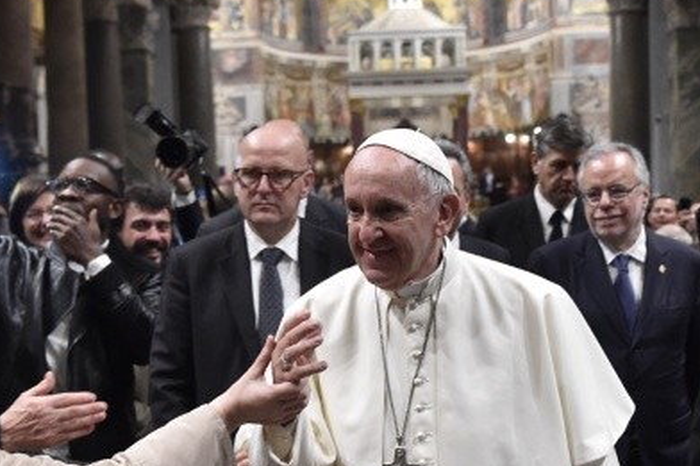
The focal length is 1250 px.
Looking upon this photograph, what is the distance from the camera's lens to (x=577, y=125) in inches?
225

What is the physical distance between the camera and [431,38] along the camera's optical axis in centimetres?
3716

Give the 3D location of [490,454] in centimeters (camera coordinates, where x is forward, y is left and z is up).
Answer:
(291, -33, -52)

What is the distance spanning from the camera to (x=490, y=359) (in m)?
3.00

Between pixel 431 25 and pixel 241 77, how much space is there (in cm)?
591

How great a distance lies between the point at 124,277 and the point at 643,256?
1.94m

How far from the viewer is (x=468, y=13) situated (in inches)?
1606

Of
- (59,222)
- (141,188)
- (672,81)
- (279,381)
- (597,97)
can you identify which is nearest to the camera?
(279,381)

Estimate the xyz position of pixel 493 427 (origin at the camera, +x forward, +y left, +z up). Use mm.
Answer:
(2927, -338, -458)

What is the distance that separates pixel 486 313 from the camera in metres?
3.02

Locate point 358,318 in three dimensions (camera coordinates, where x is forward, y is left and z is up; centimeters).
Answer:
(313, -2, -21)

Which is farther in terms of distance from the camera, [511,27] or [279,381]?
[511,27]

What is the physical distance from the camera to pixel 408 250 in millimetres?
2851

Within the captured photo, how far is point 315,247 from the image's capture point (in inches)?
171

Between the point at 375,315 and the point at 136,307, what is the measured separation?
162 centimetres

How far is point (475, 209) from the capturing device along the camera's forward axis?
2756 centimetres

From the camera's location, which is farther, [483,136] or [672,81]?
[483,136]

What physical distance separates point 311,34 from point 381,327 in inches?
1514

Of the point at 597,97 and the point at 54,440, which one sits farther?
the point at 597,97

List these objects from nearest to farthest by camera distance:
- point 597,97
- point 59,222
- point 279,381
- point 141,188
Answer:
point 279,381 → point 59,222 → point 141,188 → point 597,97

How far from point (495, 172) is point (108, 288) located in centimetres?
3366

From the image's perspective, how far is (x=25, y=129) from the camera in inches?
515

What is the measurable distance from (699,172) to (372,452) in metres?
19.2
